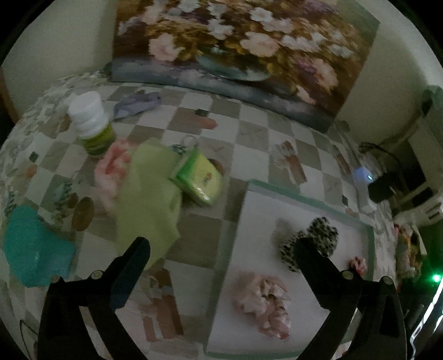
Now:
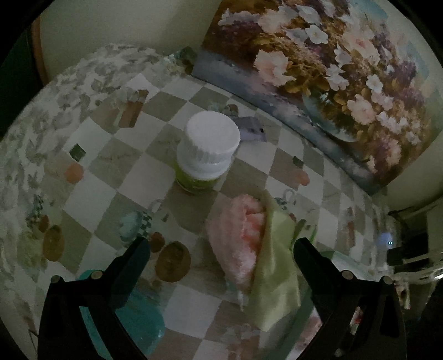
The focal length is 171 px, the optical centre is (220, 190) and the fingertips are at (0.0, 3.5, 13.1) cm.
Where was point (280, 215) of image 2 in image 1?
[150, 148]
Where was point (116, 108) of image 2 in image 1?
[57, 121]
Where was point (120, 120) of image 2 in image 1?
[60, 128]
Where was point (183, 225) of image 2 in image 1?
[91, 183]
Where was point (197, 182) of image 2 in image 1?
[88, 143]
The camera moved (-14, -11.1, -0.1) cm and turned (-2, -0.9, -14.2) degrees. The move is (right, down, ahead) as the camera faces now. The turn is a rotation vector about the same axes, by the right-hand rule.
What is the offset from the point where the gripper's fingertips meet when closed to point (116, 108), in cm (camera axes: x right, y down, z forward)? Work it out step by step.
Same point in image 1: (57, 121)
Lens distortion: too large to triangulate
Depth by eye: about 22.6 cm
Right of the camera: about -17.7 cm
Down from the camera: about -13.8 cm
Offset = (right, down, depth) - fingertips = (-17.7, -13.8, 22.6) - (0.0, 3.5, 13.1) = (-17.7, -17.3, 9.5) cm
Between the fingers? no
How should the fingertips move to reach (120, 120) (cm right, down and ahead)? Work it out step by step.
Same point in image 1: (60, 128)
Lens distortion: too large to triangulate
Depth by eye: about 22.7 cm
Right of the camera: about -16.3 cm
Down from the camera: about -11.3 cm
Offset = (right, down, depth) - fingertips = (-16.3, -11.3, 22.7) - (0.0, 3.5, 13.1) = (-16.3, -14.8, 9.6) cm
Between the fingers? no
